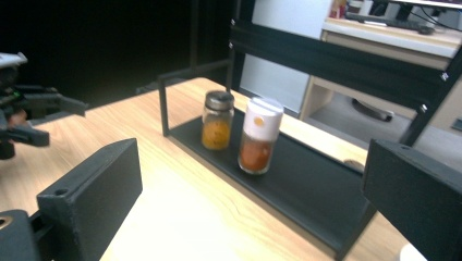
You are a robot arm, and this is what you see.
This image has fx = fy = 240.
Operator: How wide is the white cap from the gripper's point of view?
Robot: 2.1 inches
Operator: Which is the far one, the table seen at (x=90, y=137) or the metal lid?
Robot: the table
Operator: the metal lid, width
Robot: 2.0 inches
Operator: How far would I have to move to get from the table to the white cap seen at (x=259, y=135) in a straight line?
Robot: 15.0 inches
